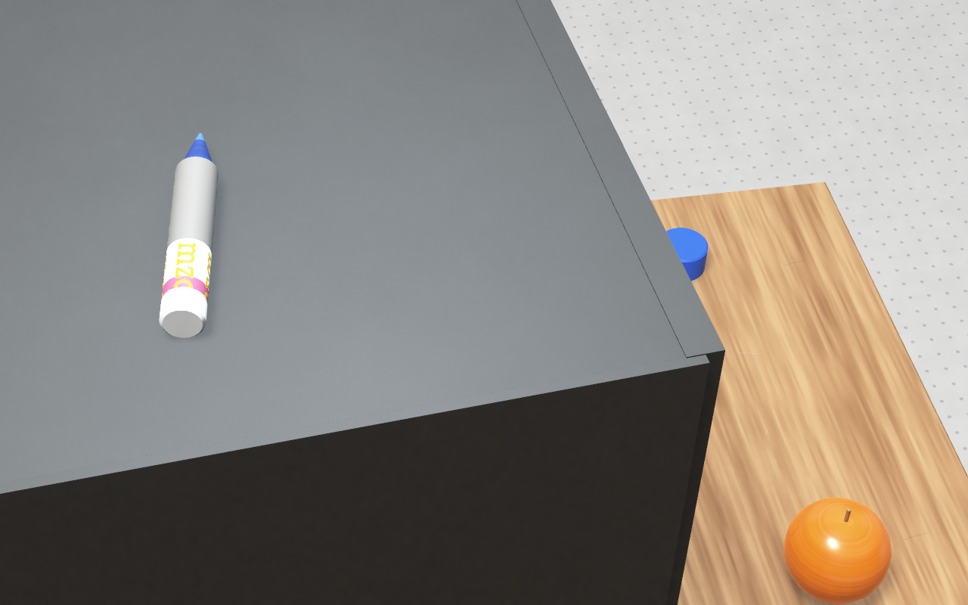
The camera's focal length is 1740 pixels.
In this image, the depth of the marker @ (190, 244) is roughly 546 mm.
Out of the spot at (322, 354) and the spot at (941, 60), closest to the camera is the spot at (322, 354).
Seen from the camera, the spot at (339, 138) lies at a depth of 606 mm.
